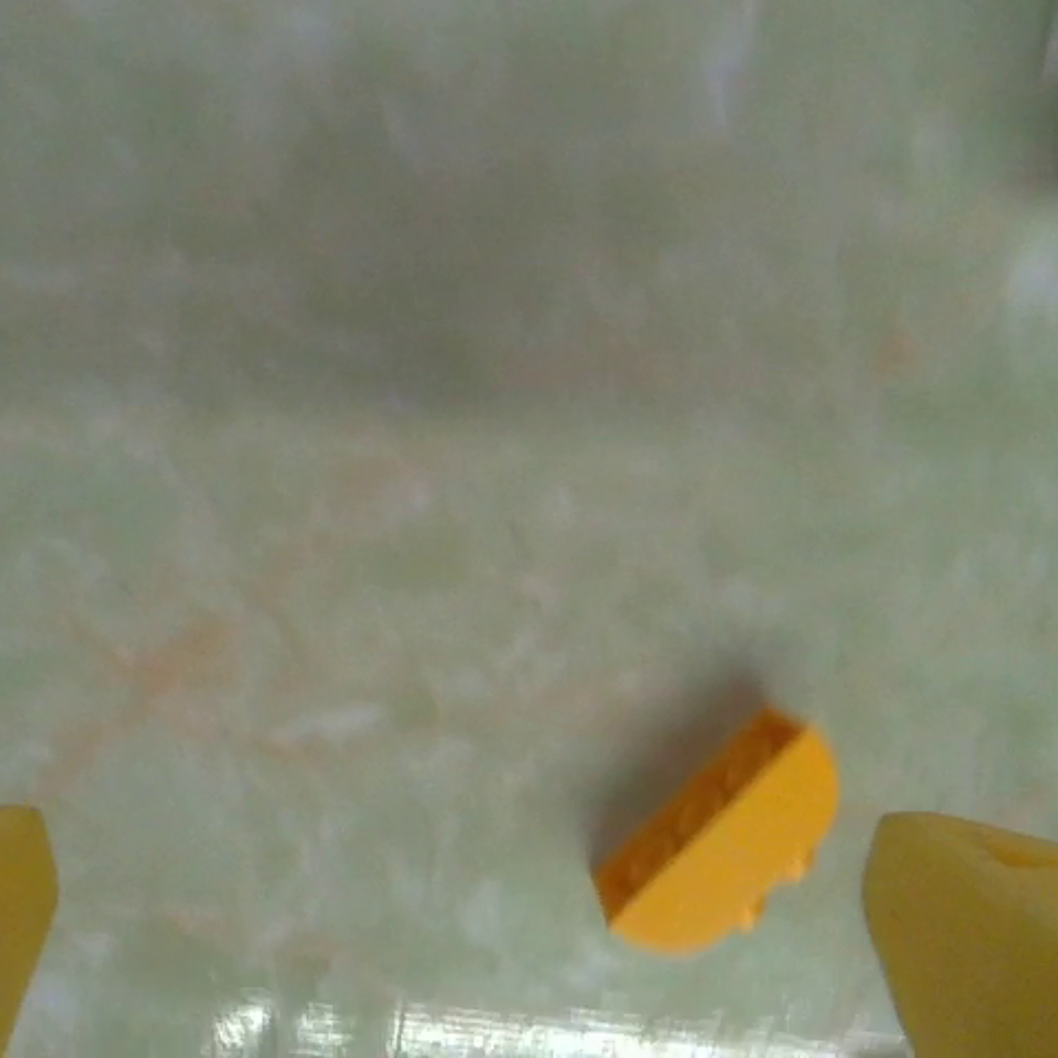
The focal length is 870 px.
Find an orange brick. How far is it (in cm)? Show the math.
Position in the image: (719, 829)
Opposite edges: (627, 938), (828, 744)
Apparent size = sqrt((828 - 627)^2 + (938 - 744)^2) = 279 px
True size ≈ 6.3 cm
Distance from the camera = focal length * true size / apparent size = 870 * 6.3 / 279 = 19.6 cm
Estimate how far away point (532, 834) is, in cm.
22.3
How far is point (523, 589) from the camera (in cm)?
22.6
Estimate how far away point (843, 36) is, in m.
0.228
